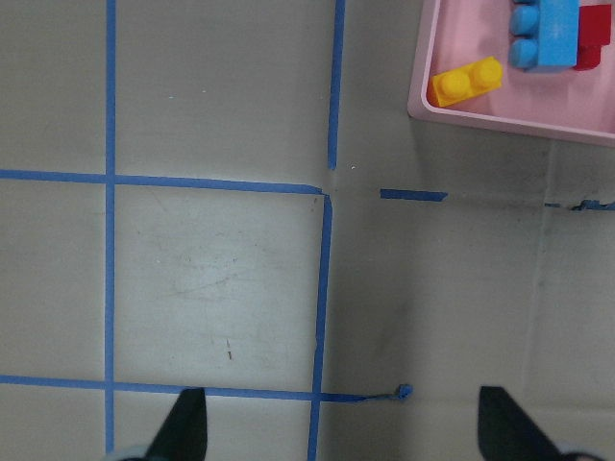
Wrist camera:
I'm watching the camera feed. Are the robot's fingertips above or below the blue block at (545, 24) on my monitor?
In the picture, the robot's fingertips are below the blue block at (545, 24).
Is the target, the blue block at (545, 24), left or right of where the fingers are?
right
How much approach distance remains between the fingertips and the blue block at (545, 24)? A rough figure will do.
30 centimeters from the fingertips.
